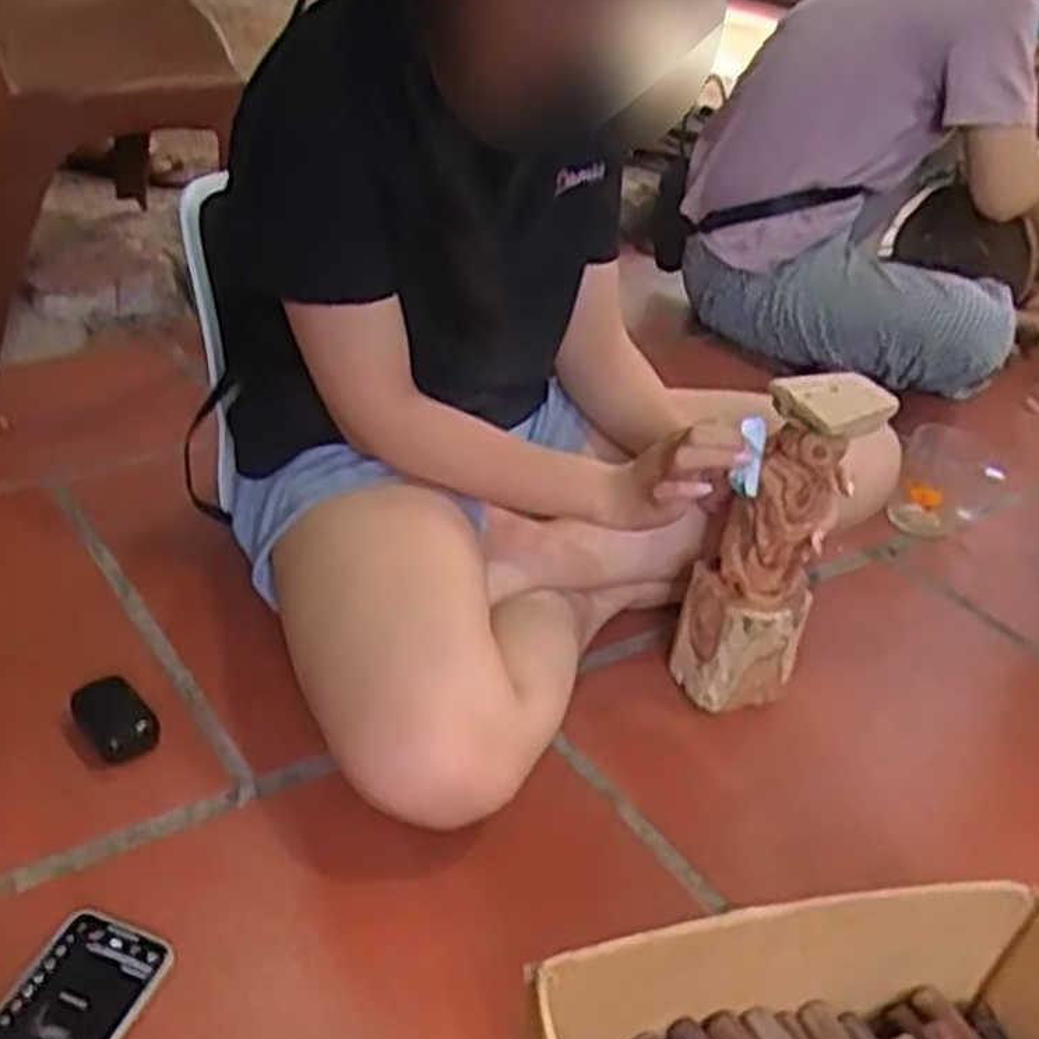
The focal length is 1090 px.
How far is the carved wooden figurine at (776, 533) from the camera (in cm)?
90.2
